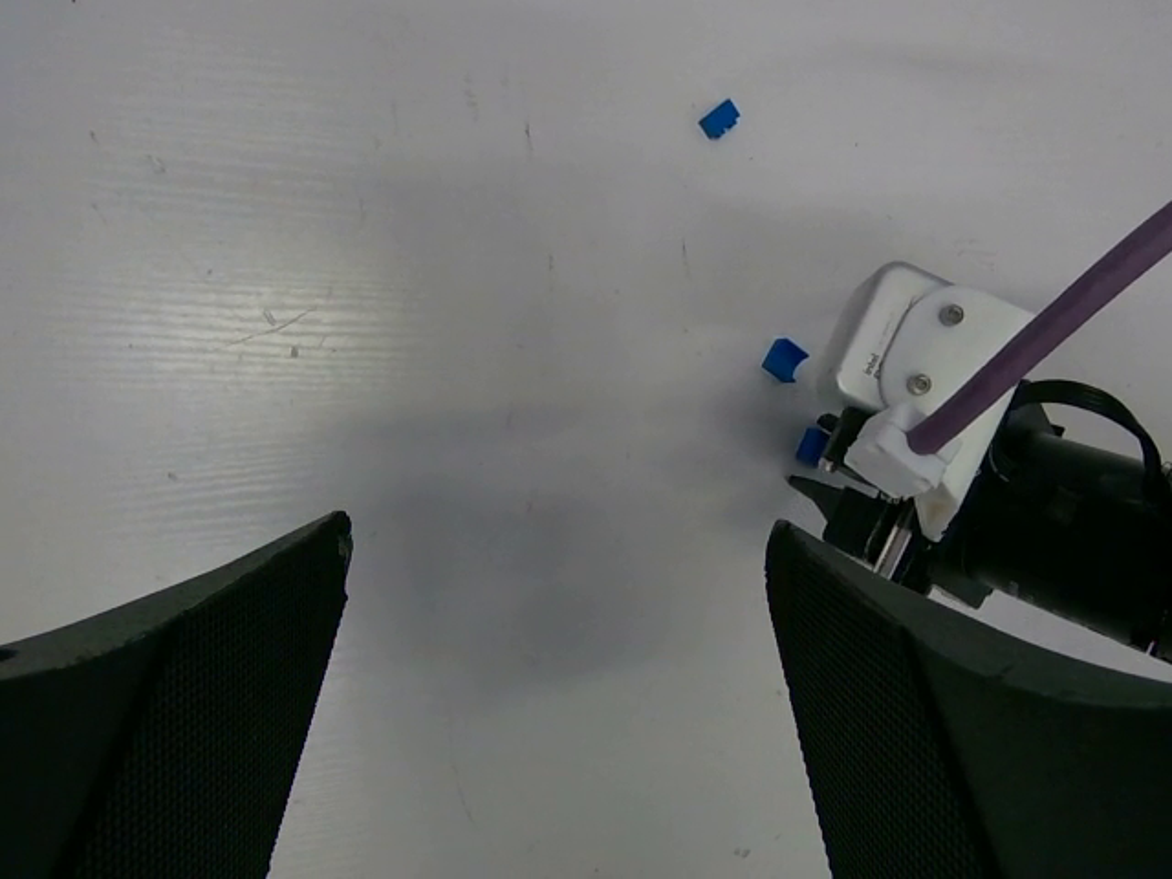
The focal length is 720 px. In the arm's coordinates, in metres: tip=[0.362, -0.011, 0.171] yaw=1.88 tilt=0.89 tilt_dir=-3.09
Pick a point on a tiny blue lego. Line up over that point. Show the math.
Tiny blue lego: at (722, 119)
Spot straight below the gripper: (456, 474)
Error right in the picture ≈ 0.118 m
Error up in the picture ≈ 0.161 m
Picture right, in the arm's axes = (cos(yaw), sin(yaw)) = (cos(1.88), sin(1.88)) = (-0.304, 0.953)
Picture up, in the arm's axes = (-sin(yaw), cos(yaw)) = (-0.953, -0.304)
Move = error right × picture right + error up × picture up = 0.118 × (-0.304, 0.953) + 0.161 × (-0.953, -0.304) = (-0.189, 0.064) m
New position = tip + move = (0.362, -0.011) + (-0.189, 0.064) = (0.173, 0.053) m
Length of the move = √((-0.189)² + 0.064²) = 0.200 m
Already lined up (within 0.02 m)? 0.200 ≥ 0.02, so no
